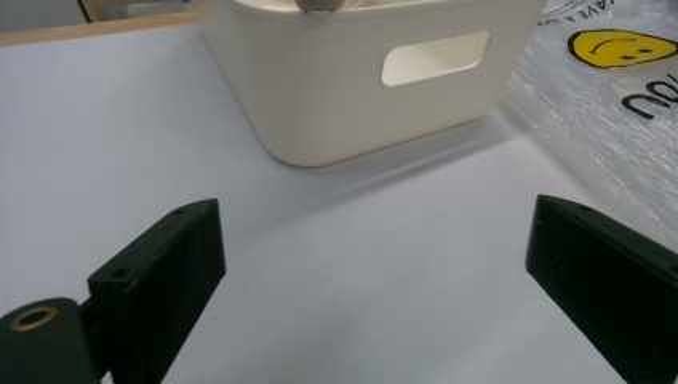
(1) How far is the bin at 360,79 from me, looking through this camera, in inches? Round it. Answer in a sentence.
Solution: Relative to the camera, the bin at 360,79 sits at a depth of 7 in.
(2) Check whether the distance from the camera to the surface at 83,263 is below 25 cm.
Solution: Yes.
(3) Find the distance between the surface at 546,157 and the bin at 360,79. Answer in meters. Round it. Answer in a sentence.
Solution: The estimated distance from the bin at 360,79 to the surface at 546,157 is 0.15 m.
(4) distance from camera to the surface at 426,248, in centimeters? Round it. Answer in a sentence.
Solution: The camera is separated from the surface at 426,248 by 18 cm.
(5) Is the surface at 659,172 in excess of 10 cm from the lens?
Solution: Yes.
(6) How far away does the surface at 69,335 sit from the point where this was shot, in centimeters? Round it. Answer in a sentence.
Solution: The surface at 69,335 is at a depth of 5 cm.
